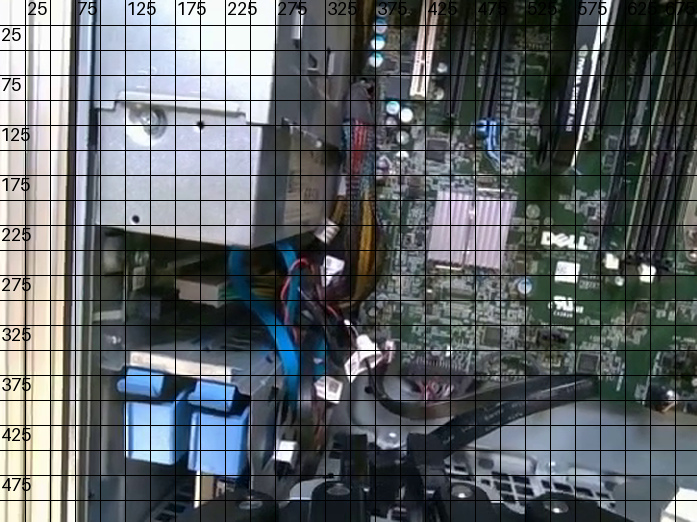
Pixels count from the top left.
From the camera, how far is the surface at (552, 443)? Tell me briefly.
34.5 cm, roughly.
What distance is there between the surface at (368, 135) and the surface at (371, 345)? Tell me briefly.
Best guess: 9.9 cm.
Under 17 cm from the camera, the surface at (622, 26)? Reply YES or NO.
NO
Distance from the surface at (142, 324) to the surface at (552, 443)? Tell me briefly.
Estimated: 26.4 cm.
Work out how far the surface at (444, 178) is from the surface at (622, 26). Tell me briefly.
Close to 11.9 cm.
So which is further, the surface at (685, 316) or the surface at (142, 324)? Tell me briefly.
That would be the surface at (685, 316).
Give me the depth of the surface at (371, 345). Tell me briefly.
It's 25.8 cm away.
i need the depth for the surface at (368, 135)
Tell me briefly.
That's 25.7 cm.
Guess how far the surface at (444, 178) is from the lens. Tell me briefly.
Close to 32.2 cm.
